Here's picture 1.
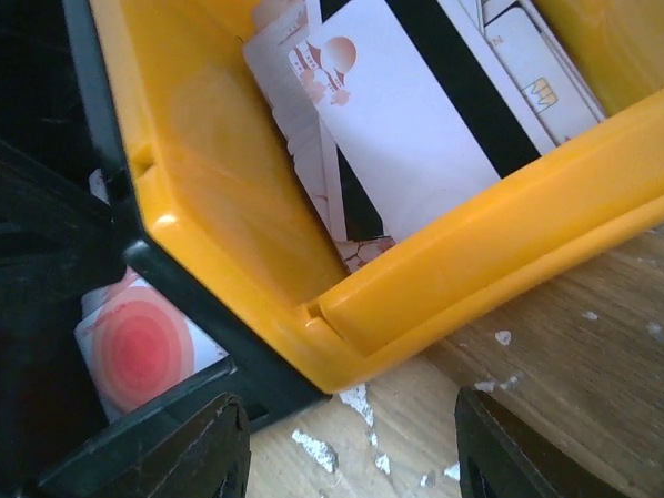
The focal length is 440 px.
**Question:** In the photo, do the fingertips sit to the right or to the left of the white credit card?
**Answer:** left

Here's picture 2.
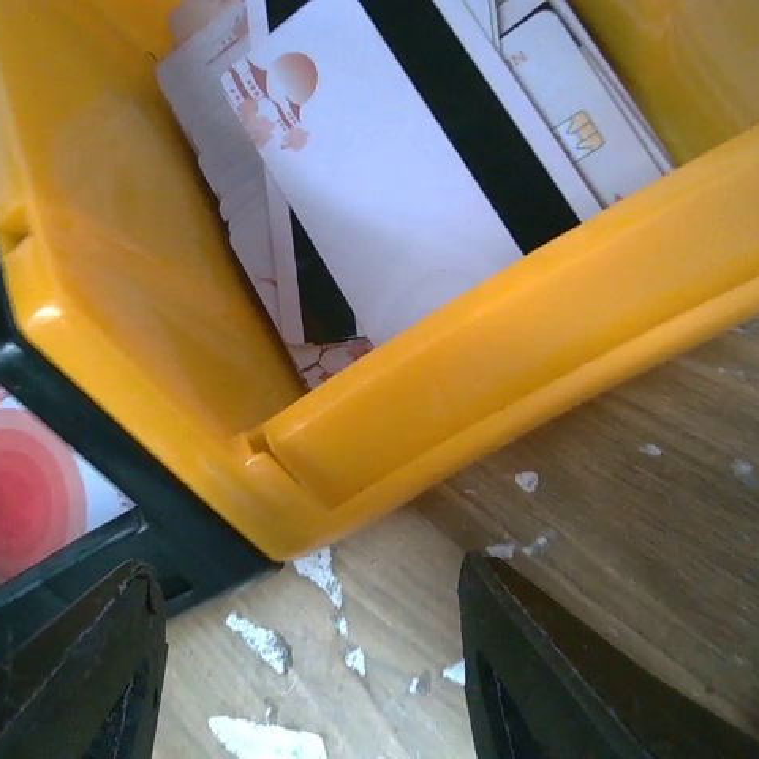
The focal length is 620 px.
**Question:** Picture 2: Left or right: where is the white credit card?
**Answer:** right

